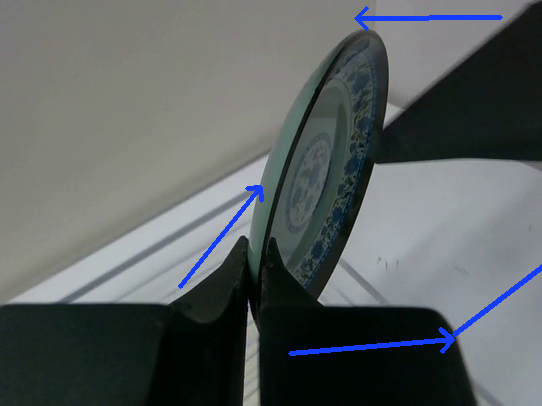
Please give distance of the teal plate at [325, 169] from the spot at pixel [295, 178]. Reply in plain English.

The 3D distance between the teal plate at [325, 169] and the spot at pixel [295, 178] comes to 0.035 m.

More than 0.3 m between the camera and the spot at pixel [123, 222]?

yes

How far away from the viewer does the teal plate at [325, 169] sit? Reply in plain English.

In this image, the depth of the teal plate at [325, 169] is roughly 0.191 m.

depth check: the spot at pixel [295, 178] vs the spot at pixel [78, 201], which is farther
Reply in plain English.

In terms of distance to the camera, between the spot at pixel [295, 178] and the spot at pixel [78, 201] the larger belongs to the spot at pixel [78, 201].

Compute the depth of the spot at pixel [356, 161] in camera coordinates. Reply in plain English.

From the lens, the spot at pixel [356, 161] is about 0.207 m away.

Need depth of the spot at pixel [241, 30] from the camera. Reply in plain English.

The spot at pixel [241, 30] has a depth from the camera of 0.469 m.

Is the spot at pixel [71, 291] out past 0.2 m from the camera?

yes

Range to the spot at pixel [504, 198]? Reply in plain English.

The spot at pixel [504, 198] appears at a camera distance of 0.469 m.

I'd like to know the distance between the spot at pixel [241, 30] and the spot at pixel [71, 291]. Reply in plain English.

The spot at pixel [71, 291] lies at a distance from the spot at pixel [241, 30] of about 0.442 m.

